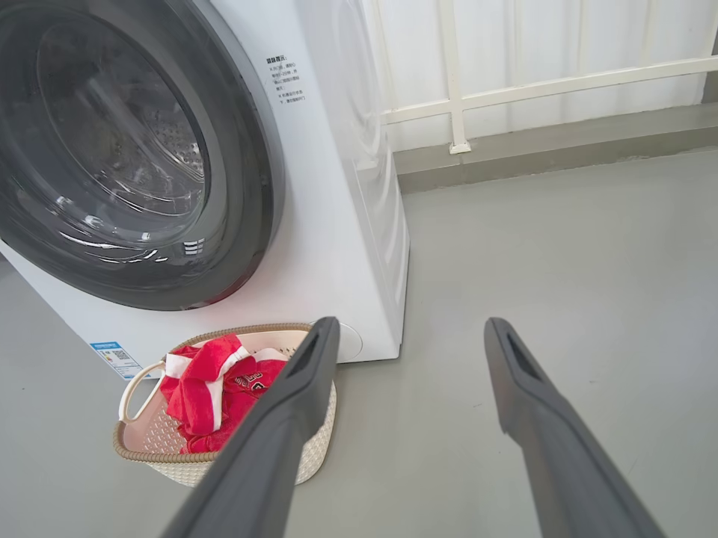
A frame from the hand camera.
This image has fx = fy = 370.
Between the spot at pixel (20,347) and the spot at pixel (408,359), the lens is nearest to the spot at pixel (408,359).
For the spot at pixel (124,22) versus the spot at pixel (291,207), the deeper object is the spot at pixel (291,207).
The depth of the spot at pixel (253,20) is 38.5 cm.
The Euclidean distance from the spot at pixel (408,359) to the spot at pixel (291,207) measures 35.2 cm.
From where the picture was taken, the spot at pixel (657,54) is about 108.4 cm away.
